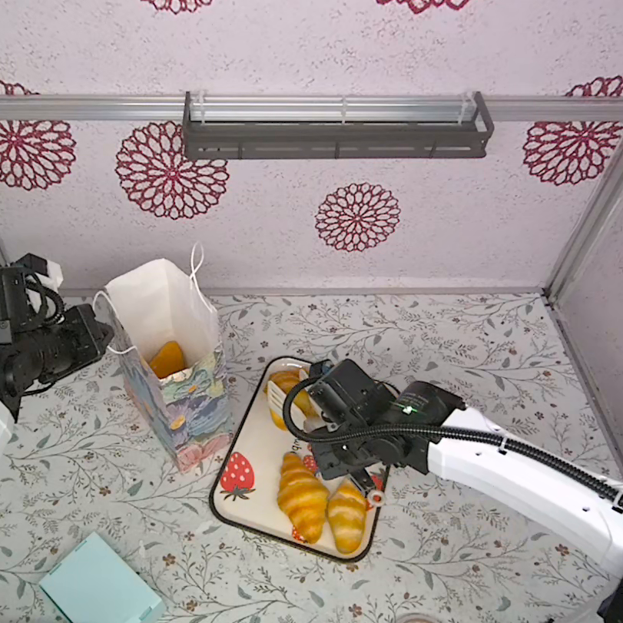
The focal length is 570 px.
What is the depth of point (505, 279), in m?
1.274
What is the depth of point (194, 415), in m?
0.875
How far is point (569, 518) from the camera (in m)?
0.471
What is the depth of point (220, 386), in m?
0.874
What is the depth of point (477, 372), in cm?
111.3
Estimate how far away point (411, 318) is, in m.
1.202
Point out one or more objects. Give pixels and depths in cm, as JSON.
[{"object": "floral paper bag", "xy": [161, 317], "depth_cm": 101.7}, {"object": "bread inside bag", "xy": [170, 357], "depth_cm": 104.2}]
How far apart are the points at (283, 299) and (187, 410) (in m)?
0.457
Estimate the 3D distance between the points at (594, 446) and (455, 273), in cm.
45.6
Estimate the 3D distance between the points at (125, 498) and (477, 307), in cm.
81.4
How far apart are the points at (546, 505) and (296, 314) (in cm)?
77.2
